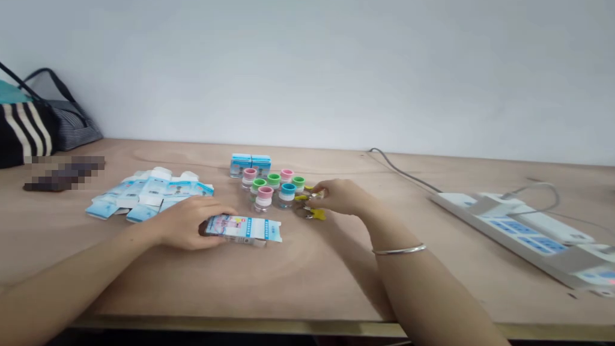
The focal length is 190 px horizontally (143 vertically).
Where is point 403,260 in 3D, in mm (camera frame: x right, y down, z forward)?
(104, 135, 289)

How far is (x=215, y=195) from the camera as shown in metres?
0.38

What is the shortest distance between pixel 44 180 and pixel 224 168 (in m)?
0.39

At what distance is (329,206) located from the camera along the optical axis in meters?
0.35

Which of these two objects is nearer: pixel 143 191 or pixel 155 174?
pixel 143 191

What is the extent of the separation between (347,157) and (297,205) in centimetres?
40.0

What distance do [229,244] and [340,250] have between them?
175 mm

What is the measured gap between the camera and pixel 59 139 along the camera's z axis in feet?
1.09

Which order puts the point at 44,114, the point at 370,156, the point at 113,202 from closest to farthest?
the point at 113,202 < the point at 44,114 < the point at 370,156

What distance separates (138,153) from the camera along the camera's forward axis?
1.430 ft

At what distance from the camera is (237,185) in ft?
1.43

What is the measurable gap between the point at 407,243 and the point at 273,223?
166 mm

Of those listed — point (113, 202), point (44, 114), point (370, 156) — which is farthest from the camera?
point (370, 156)

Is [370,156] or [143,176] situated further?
[370,156]

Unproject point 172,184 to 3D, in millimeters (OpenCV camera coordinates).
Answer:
(-268, 33, 333)

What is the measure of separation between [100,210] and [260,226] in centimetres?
27.4

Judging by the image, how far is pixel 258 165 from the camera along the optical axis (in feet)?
1.46

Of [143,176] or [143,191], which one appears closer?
[143,191]

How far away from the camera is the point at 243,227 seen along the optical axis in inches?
10.98

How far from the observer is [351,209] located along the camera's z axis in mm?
322

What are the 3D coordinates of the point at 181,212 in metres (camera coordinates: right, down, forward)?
(-0.167, 0.074, 0.227)

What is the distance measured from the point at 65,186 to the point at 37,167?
0.246 feet

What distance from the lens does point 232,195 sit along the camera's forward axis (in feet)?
1.31
